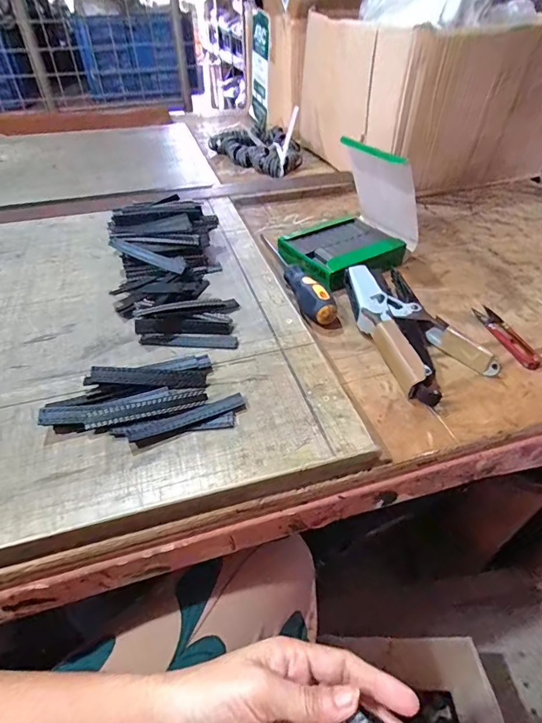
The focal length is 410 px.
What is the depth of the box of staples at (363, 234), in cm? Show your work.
Opposite edges: (404, 157), (324, 286)
Physical size ≈ 18.6 cm
Apparent size = √((404 − 324)² + (286 − 157)²) = 152 px
Distance from the camera = focal length × physical size ÷ apparent size = 410 × 18.6 ÷ 152 = 50.2 cm
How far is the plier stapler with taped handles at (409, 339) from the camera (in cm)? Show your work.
Opposite edges: (346, 269), (497, 374)
Physical size ≈ 18.8 cm
Apparent size = √((497 − 346)² + (374 − 269)²) = 184 px
Distance from the camera = focal length × physical size ÷ apparent size = 410 × 18.8 ÷ 184 = 41.9 cm
